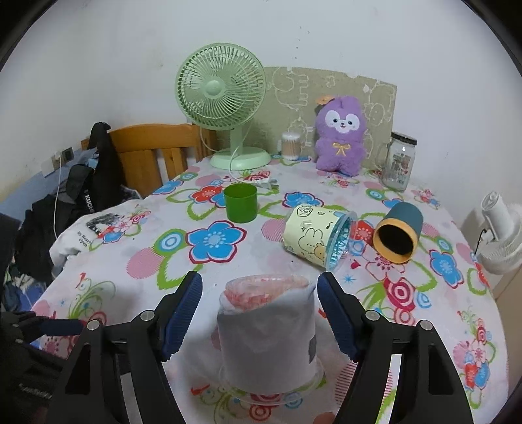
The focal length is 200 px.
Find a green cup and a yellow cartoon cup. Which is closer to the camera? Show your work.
Green cup: at (238, 201), depth ≈ 29.1 cm
Yellow cartoon cup: at (318, 233), depth ≈ 20.2 cm
Comparison: 20.2 < 29.1
Closer: yellow cartoon cup
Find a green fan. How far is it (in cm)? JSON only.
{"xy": [222, 80], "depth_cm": 33.8}
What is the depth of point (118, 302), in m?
0.183
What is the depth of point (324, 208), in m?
0.223
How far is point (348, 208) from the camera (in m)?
0.347
